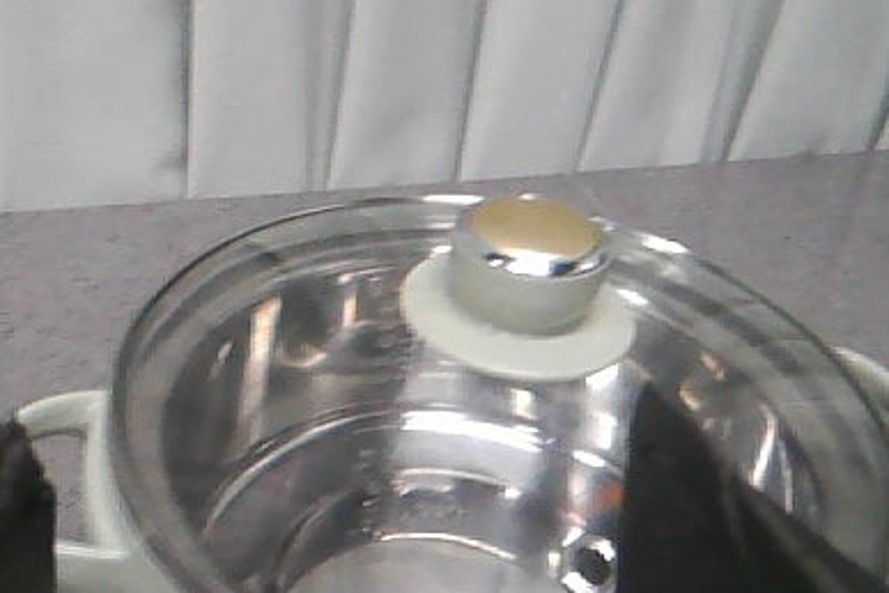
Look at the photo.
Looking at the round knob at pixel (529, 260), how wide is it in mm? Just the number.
42

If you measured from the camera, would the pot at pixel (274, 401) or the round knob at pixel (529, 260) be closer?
round knob

